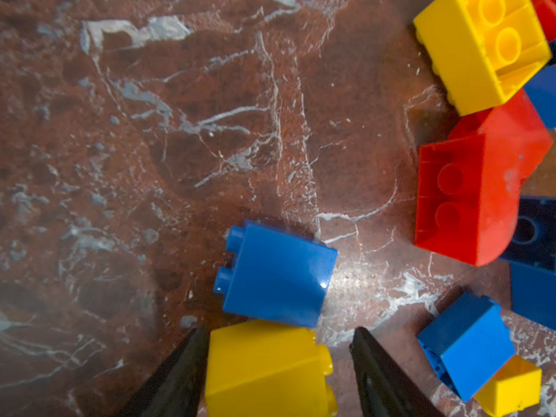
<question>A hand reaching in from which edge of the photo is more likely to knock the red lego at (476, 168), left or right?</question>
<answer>right</answer>
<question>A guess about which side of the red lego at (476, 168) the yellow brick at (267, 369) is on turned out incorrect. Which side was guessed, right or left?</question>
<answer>right</answer>
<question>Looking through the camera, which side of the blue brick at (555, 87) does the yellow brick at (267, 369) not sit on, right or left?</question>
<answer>right</answer>
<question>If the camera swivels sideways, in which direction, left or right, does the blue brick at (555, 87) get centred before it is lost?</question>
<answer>right</answer>
